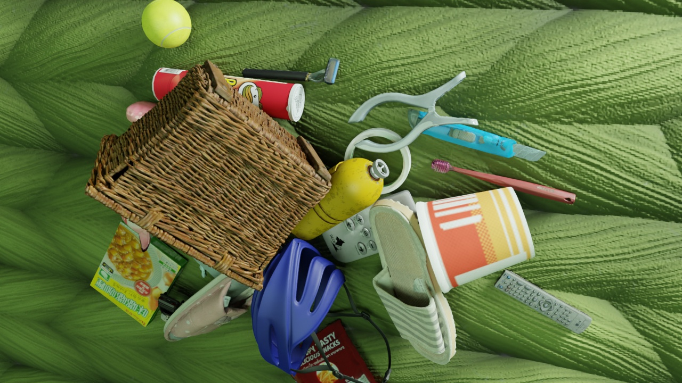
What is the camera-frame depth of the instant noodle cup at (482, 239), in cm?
63.8
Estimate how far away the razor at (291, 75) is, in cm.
68.2
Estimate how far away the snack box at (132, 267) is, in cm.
87.4
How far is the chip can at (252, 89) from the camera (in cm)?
69.8
